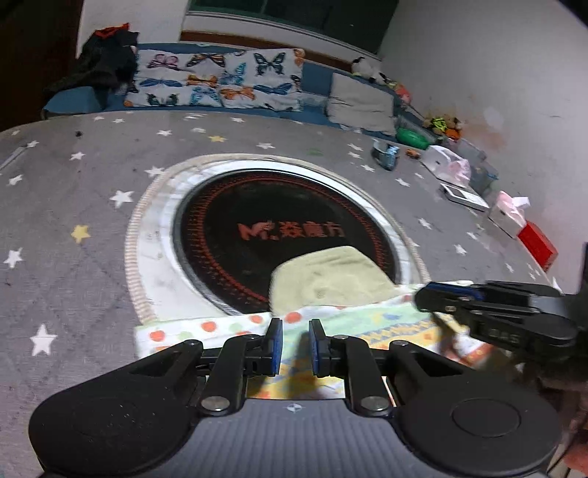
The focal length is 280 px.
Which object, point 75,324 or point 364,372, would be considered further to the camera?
point 75,324

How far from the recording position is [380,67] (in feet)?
7.936

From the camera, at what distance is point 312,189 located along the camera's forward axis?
0.344 meters

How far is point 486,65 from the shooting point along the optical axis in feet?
4.394

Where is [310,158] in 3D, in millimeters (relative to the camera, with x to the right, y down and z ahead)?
(24, -156, 404)

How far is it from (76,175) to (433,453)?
14.59 inches

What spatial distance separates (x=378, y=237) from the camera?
0.312 metres

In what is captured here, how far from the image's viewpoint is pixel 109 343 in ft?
0.460

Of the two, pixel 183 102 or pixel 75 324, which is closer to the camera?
pixel 75 324

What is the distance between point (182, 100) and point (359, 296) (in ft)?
5.290

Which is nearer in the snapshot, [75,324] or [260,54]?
[75,324]

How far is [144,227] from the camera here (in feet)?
0.710

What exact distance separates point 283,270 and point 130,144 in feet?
0.947

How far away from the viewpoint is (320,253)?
23.5 centimetres

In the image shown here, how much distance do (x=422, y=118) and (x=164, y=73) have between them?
6.830ft

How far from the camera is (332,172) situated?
388 millimetres

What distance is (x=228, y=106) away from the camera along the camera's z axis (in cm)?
147.1

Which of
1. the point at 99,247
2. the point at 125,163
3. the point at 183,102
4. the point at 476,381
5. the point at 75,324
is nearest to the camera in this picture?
the point at 476,381

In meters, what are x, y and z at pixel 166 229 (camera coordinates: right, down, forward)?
(-0.116, -0.027, 0.226)

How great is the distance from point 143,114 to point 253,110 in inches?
52.12

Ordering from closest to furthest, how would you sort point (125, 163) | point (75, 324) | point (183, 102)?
point (75, 324), point (125, 163), point (183, 102)

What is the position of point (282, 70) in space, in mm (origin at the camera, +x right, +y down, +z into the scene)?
(-88, -1292, 1543)

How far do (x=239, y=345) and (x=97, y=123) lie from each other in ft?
1.549
